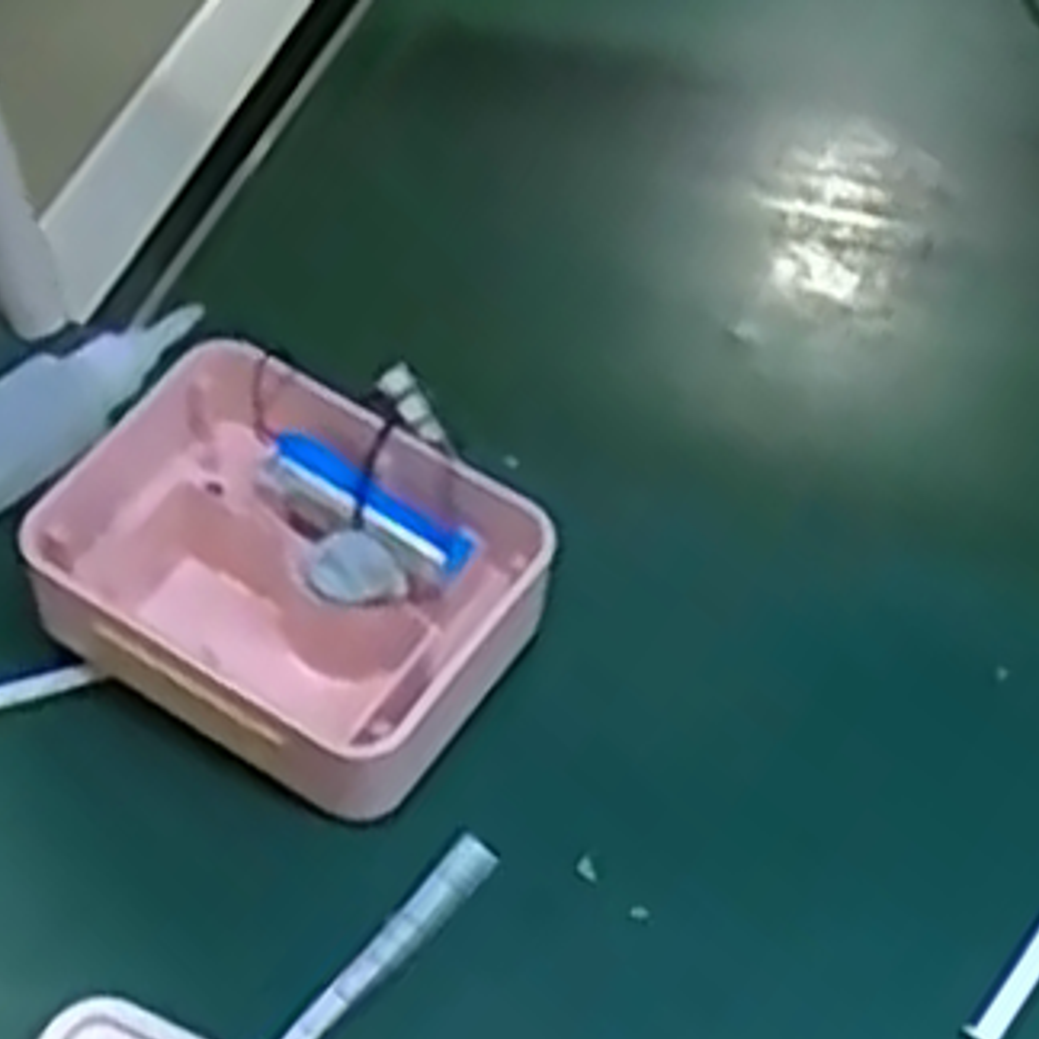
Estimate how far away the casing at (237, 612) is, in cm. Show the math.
Edge pixels: (92, 447), (486, 696)
True size: about 13.5 cm
Size in the image = sqrt((486 - 92)^2 + (696 - 447)^2) = 466 px
Focal length: about 2070 px
Depth = focal length * true size / size in the image = 2070 * 13.5 / 466 = 60.0 cm
